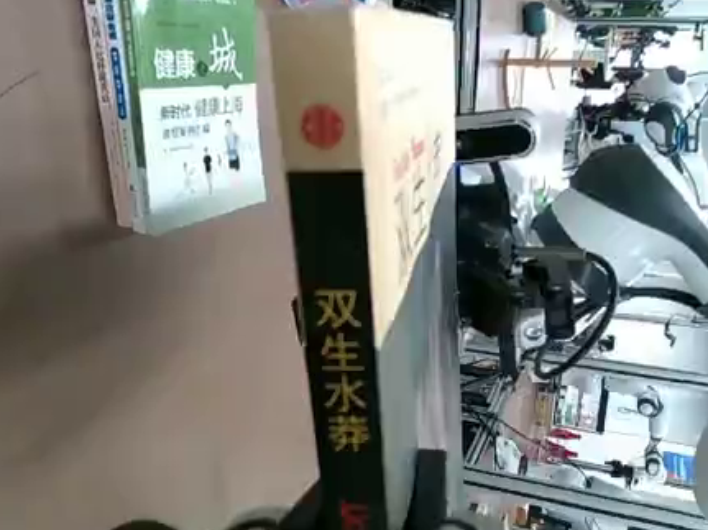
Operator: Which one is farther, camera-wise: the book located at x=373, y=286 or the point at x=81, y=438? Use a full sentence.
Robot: Comparing the book located at x=373, y=286 with the point at x=81, y=438, the object at greater depth is the point at x=81, y=438.
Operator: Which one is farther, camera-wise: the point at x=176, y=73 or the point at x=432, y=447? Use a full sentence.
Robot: Comparing the point at x=176, y=73 with the point at x=432, y=447, the object at greater depth is the point at x=176, y=73.
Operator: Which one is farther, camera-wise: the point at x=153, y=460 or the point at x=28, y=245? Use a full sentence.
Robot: Comparing the point at x=153, y=460 with the point at x=28, y=245, the object at greater depth is the point at x=153, y=460.
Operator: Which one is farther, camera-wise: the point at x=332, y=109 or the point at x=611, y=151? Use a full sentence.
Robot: Comparing the point at x=332, y=109 with the point at x=611, y=151, the object at greater depth is the point at x=611, y=151.
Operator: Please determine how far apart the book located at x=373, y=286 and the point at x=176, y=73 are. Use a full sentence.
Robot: In the real scene, the book located at x=373, y=286 and the point at x=176, y=73 are separated by 55.0 centimeters, point to point.
